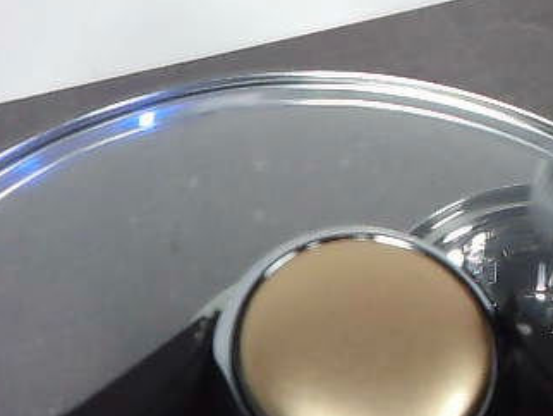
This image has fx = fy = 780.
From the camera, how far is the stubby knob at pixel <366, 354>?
~10.8cm.

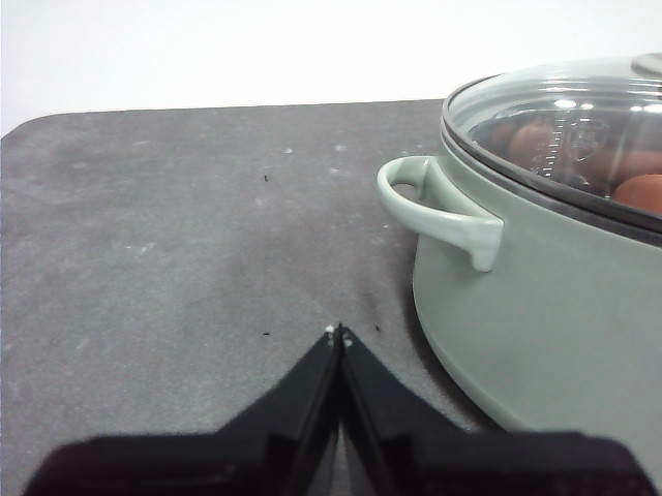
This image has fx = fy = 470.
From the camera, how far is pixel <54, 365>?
~28.0cm.

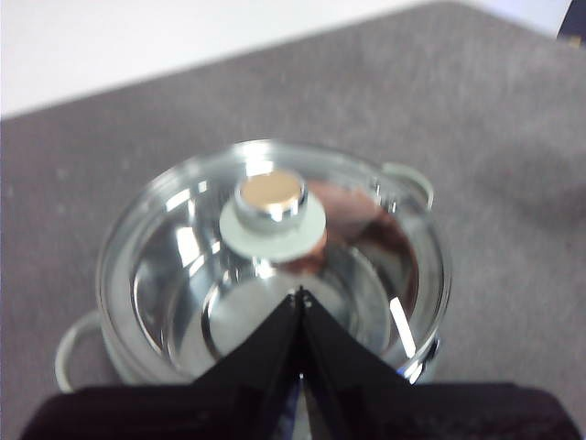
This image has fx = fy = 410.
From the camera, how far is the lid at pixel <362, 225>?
~36.7cm.

